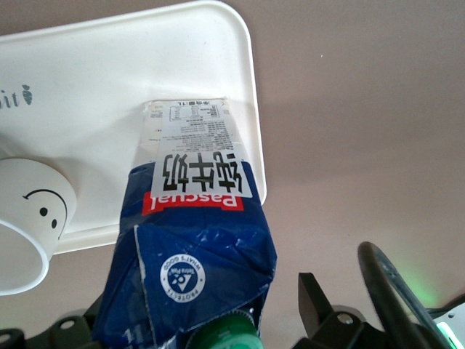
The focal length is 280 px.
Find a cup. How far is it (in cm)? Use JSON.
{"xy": [28, 218], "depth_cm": 21.9}
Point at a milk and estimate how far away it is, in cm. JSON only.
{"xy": [193, 218], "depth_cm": 11.6}
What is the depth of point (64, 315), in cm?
39.5
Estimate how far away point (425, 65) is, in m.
0.27
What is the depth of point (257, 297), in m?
0.11
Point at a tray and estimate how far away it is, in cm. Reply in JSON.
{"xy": [109, 80], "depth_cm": 23.9}
